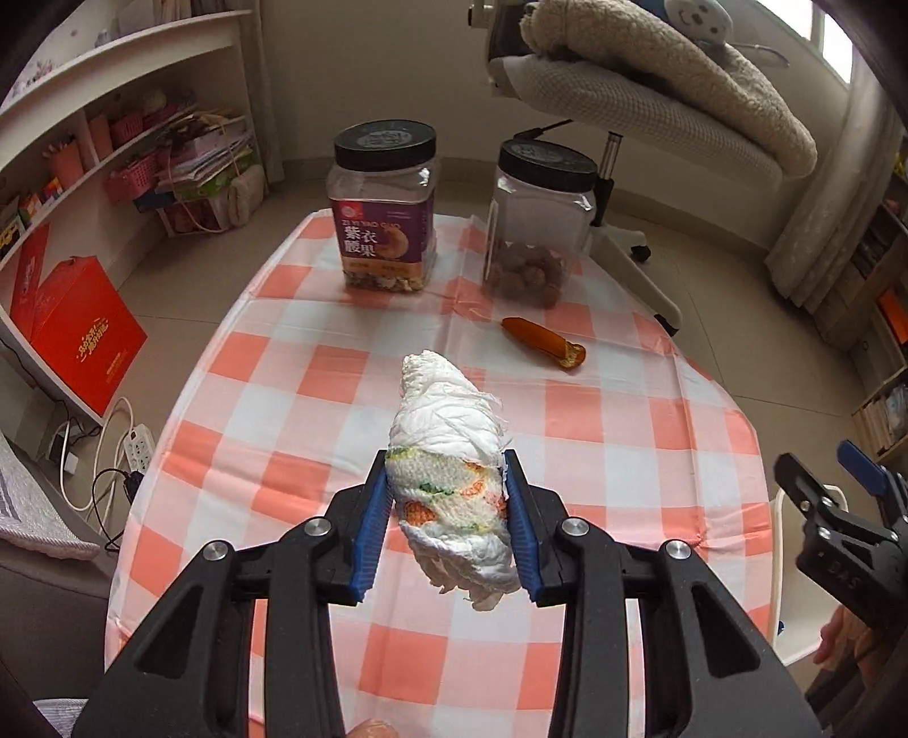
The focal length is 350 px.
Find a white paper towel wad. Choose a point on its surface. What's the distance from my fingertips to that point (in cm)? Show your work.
Where the fingertips would meet: at (446, 467), depth ≈ 13.1 cm
White paper towel wad: at (442, 462), depth ≈ 10.0 cm
Ahead = object depth − fingertip depth = 10.0 − 13.1 = -3.1 cm
Right of the fingertips ≈ -0.1 cm
Down from the fingertips ≈ -1.0 cm
Total distance = √(ahead² + right² + down²) = √((-3.1)² + (-0.1)² + (-1.0)²) = 3.3 cm
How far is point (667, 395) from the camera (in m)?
0.307
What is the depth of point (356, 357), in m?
0.319
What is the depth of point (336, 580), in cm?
6.3
